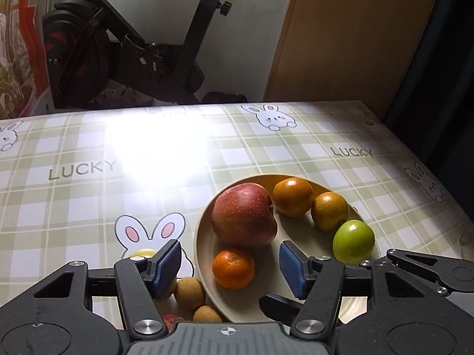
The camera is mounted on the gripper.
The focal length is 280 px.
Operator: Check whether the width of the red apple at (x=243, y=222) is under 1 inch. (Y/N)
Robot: N
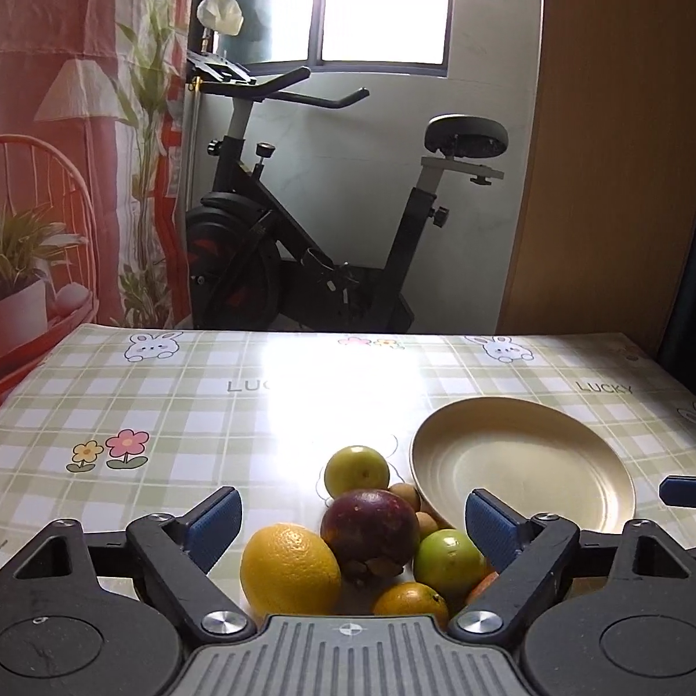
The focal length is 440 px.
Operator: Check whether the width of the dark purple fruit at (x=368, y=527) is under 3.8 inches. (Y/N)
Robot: Y
